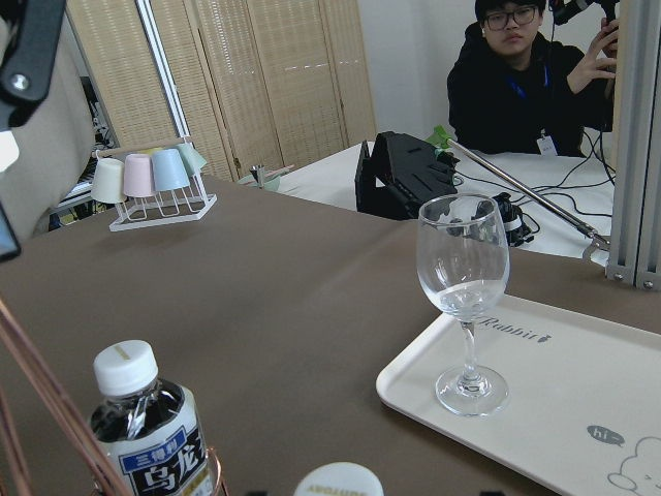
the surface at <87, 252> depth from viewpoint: 102.9 cm
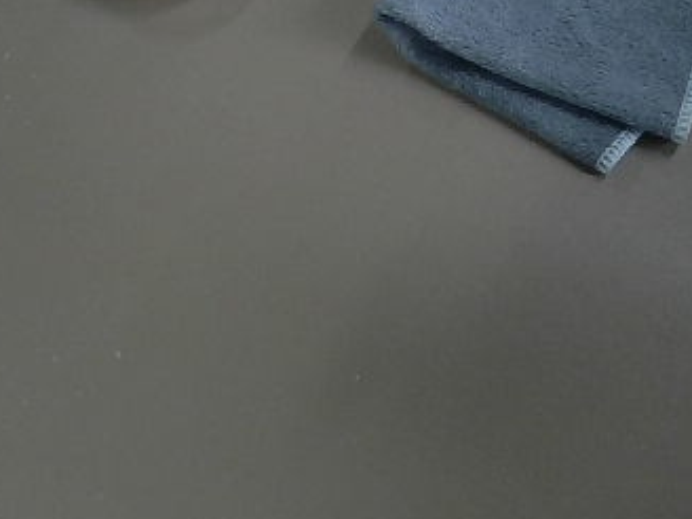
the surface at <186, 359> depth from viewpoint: 35.8 cm
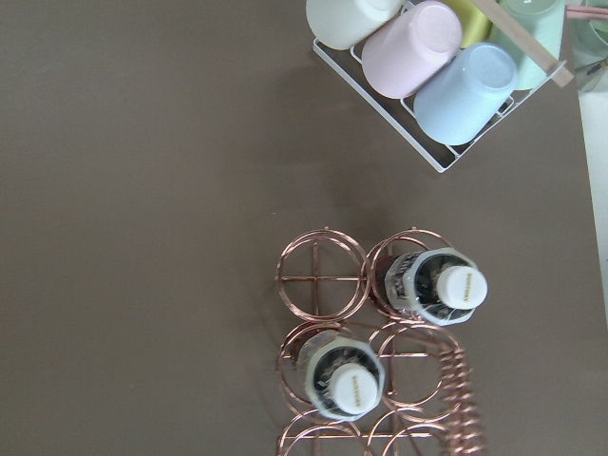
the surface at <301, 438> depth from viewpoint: 47.3 cm
